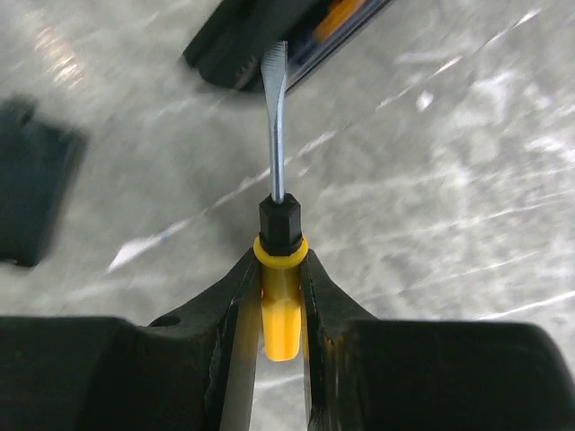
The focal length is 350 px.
Given 6in, is the screwdriver at pixel x=278, y=224 nearer the camera than that? Yes or no?
Answer:
yes
Is the separation between point x=196, y=265 and the camera under 10in? Yes or no?
Answer:
yes
Find which of point x=432, y=40 and point x=431, y=290 lies farther from the camera.
Answer:
point x=431, y=290
How much distance separates the camera from point x=269, y=319?
Answer:
5.4in
How much distance separates the camera from point x=170, y=28?
Answer:
4.7in
Need depth of point x=313, y=80 from the camera.
Answer:
5.4in
Can you tell how far point x=118, y=115 is from the camera?
Answer:
4.9in
Tell me how far it is between point x=170, y=28 and the screwdriver at pixel x=278, y=224.
Answer:
3.0in
